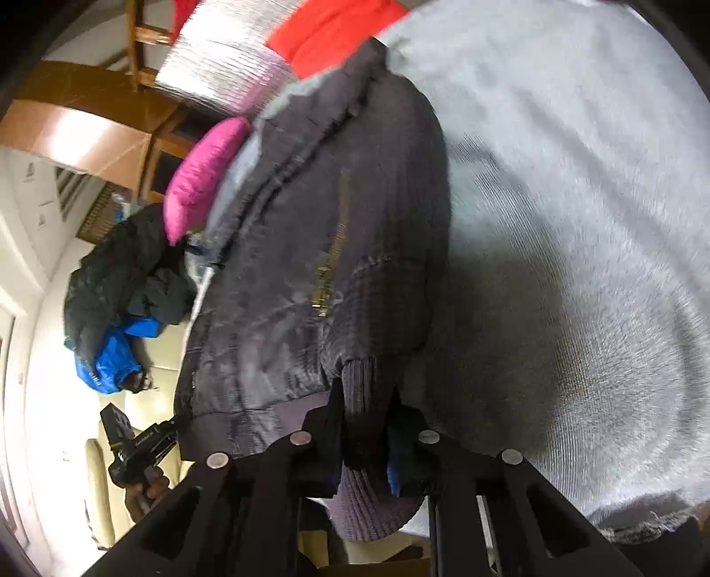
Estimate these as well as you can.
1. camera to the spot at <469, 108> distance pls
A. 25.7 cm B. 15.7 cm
B. 15.7 cm
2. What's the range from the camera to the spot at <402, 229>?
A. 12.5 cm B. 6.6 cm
A. 12.5 cm
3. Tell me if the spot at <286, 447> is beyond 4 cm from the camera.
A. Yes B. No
A. Yes
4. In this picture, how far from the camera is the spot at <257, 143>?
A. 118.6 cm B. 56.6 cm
B. 56.6 cm
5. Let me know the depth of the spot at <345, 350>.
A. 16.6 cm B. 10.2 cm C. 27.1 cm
B. 10.2 cm
